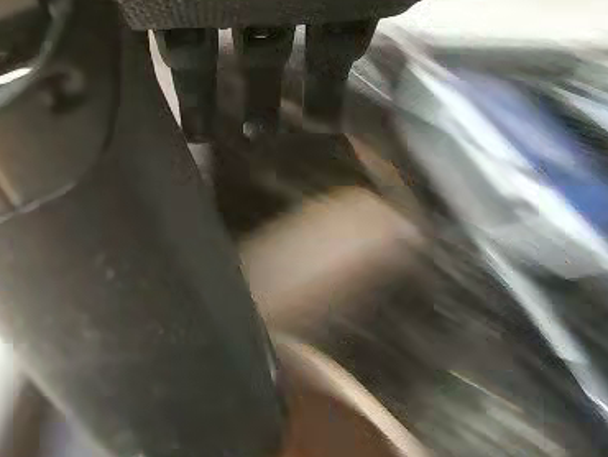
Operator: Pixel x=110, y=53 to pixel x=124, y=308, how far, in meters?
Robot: 0.035 m
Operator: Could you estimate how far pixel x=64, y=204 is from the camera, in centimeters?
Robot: 5.8 cm
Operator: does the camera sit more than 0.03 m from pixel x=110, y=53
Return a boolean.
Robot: true
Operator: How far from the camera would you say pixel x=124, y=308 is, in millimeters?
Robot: 69 mm
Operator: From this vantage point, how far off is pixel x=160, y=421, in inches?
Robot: 3.2 in
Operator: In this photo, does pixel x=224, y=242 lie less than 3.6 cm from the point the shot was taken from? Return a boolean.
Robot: false
